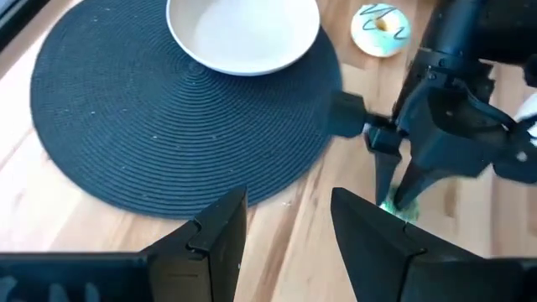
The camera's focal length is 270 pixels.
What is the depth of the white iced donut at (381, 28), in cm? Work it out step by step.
True size: about 8.3 cm
Edges: (351, 30), (410, 30)
Size in the image = 410 - 351 = 59 px
Distance from the camera = focal length * true size / size in the image = 270 * 8.3 / 59 = 38.0 cm
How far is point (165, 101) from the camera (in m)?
0.33
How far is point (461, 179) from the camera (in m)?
0.34
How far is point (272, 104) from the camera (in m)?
0.35
